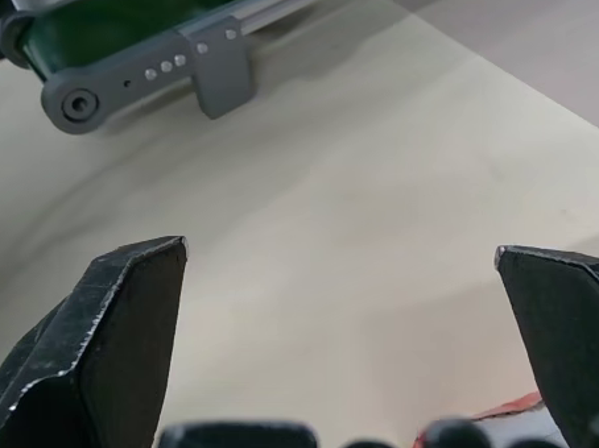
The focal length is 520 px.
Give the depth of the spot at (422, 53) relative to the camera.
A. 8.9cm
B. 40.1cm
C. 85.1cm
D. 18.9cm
B
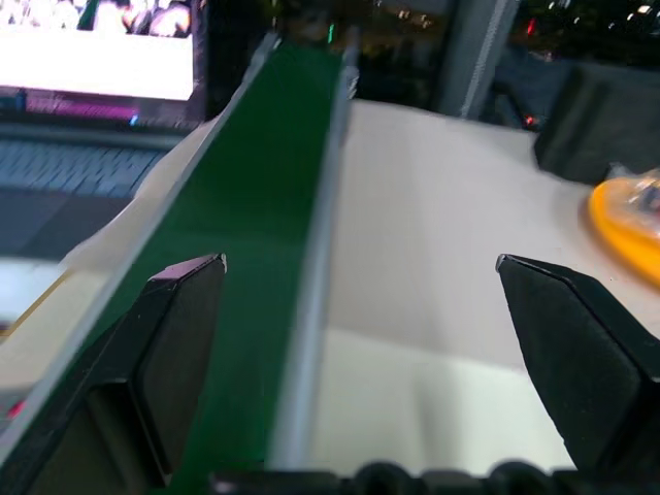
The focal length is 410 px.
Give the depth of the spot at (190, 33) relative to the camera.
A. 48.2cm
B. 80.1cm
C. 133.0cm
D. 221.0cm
A
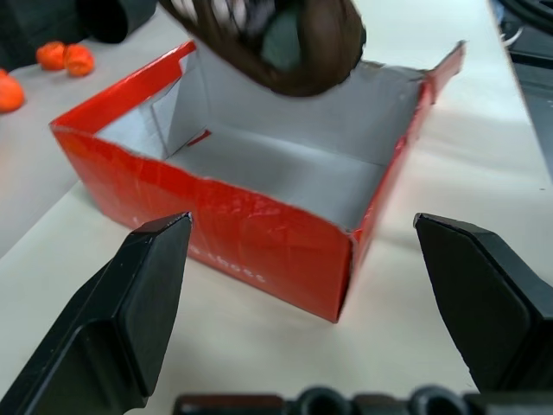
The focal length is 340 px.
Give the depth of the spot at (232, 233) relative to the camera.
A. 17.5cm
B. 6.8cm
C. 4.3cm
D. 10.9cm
A
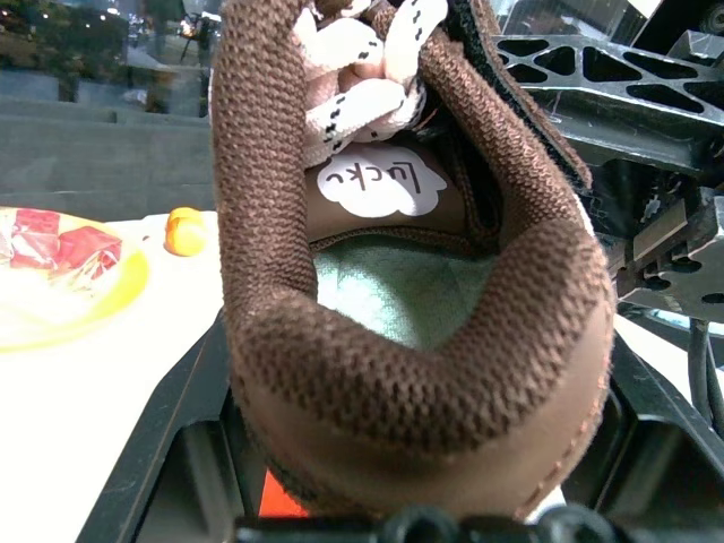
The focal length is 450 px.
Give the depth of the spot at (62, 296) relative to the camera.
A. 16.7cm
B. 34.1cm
B
